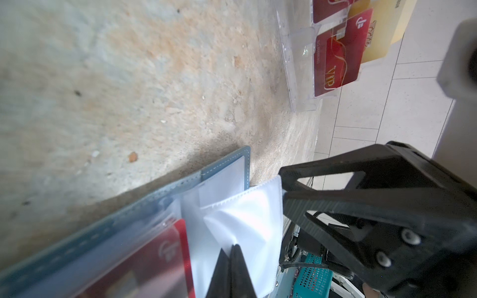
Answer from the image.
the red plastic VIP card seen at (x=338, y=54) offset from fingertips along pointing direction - 16.0 cm.
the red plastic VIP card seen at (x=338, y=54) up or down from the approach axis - Up.
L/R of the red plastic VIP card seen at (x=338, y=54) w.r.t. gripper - Right.
